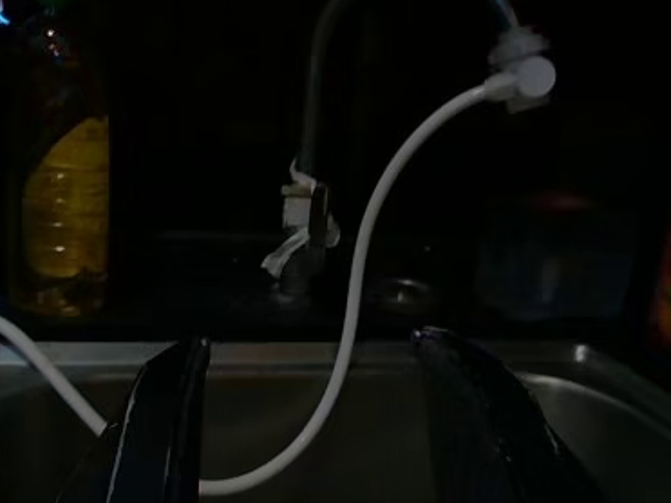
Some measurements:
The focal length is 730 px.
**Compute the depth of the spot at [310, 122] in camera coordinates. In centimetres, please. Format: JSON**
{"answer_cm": 60.7}

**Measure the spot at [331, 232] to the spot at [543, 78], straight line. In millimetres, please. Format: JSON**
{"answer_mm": 196}

